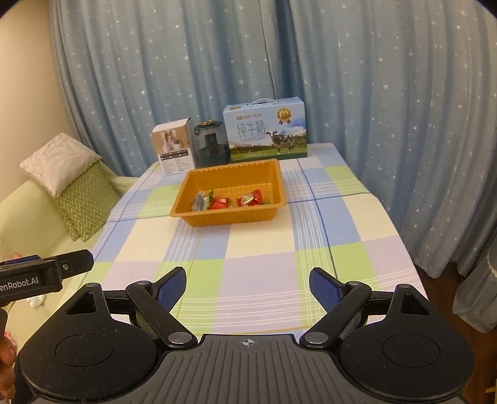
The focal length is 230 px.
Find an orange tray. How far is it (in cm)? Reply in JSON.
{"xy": [235, 180], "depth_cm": 69.1}
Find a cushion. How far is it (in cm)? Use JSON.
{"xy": [87, 201], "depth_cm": 117.4}
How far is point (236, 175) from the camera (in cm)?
68.3
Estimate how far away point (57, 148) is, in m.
1.067
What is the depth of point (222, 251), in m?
0.508
